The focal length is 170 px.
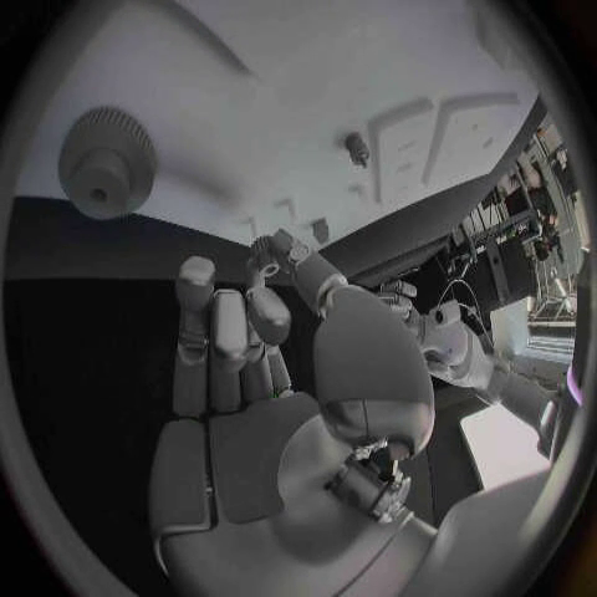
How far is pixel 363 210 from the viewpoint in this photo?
0.200 m

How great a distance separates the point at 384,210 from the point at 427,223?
222mm

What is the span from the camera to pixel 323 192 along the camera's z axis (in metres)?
0.149

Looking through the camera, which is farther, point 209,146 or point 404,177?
point 404,177

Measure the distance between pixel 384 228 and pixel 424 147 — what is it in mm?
207

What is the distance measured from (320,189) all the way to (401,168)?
0.084 m

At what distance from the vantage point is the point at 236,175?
0.338 ft

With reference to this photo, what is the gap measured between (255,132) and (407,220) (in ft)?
1.072

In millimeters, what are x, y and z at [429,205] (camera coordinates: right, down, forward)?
(254, -138, 234)

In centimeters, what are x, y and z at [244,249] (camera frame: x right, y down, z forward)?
(-6.8, -5.4, 22.0)

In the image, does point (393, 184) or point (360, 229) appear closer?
point (393, 184)

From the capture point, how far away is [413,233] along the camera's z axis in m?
0.369

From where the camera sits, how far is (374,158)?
0.371ft

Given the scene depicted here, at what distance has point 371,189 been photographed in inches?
6.28

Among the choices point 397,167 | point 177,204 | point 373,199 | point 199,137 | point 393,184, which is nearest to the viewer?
point 199,137

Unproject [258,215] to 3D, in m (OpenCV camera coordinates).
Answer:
(-0.035, -0.064, 0.153)

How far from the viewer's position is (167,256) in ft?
0.534

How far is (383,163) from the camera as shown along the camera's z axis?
0.383 ft

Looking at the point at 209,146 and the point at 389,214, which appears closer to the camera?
the point at 209,146

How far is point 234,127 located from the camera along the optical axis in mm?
71

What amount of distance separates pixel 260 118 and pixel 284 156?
31 millimetres

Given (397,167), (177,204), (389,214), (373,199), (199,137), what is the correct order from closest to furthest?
1. (199,137)
2. (177,204)
3. (397,167)
4. (373,199)
5. (389,214)

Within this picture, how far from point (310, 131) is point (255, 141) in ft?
0.115
